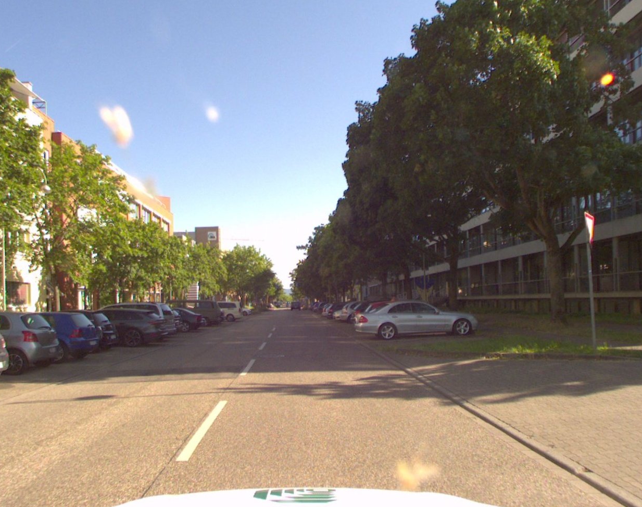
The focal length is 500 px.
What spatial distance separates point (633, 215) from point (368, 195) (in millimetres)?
13476

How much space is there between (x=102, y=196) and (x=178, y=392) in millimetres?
22850

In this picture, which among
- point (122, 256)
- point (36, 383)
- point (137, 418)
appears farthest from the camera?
point (122, 256)

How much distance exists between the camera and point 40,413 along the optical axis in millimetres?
7039

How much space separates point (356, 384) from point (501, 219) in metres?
17.8

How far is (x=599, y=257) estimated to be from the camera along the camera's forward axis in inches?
1263

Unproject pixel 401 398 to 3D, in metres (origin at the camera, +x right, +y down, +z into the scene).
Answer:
(1.24, 2.26, 7.86)

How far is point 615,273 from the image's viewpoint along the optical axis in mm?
28481

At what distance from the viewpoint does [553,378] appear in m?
8.71

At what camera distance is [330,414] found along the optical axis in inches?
265

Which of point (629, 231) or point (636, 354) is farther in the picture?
point (629, 231)

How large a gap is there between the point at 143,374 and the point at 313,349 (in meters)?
6.53

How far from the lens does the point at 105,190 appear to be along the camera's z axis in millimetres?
26480

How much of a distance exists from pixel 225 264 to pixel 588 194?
6280 centimetres

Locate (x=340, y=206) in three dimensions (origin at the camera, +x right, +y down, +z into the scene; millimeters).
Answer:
(1048, -2782, 31530)

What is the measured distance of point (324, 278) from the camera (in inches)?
1999

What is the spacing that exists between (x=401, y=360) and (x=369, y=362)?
805 mm

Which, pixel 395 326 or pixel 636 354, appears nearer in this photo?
pixel 636 354

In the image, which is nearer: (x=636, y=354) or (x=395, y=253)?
(x=636, y=354)

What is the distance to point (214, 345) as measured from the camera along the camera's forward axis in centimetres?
1879

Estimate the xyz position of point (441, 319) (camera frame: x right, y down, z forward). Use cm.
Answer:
(451, 255, 1951)

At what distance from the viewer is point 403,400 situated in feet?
25.5

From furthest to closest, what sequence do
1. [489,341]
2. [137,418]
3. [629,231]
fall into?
[629,231] → [489,341] → [137,418]
